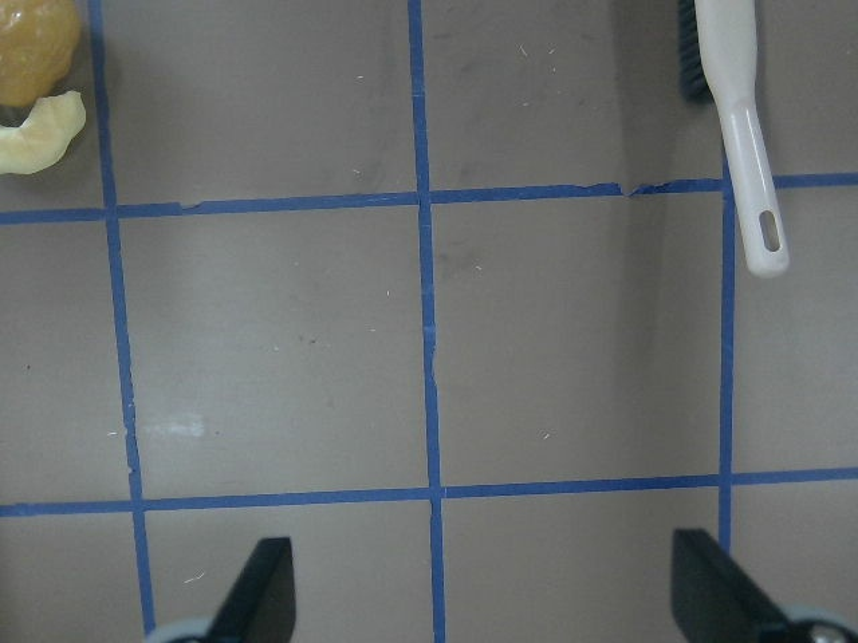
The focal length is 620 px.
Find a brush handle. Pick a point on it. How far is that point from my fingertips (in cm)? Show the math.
Where the fingertips would meet: pixel (478, 547), depth ≈ 16.0 cm
Brush handle: pixel (767, 253), depth ≈ 39.8 cm
Forward = object depth - fingertip depth = 39.8 - 16.0 = 23.8 cm
Right of the fingertips ≈ 20.4 cm
Down from the fingertips ≈ -10.2 cm
Straight-line distance = √(forward² + right² + down²) = √(23.8² + 20.4² + (-10.2)²) = 33.0 cm
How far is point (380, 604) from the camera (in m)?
0.523
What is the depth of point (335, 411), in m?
0.503
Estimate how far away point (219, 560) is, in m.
0.519
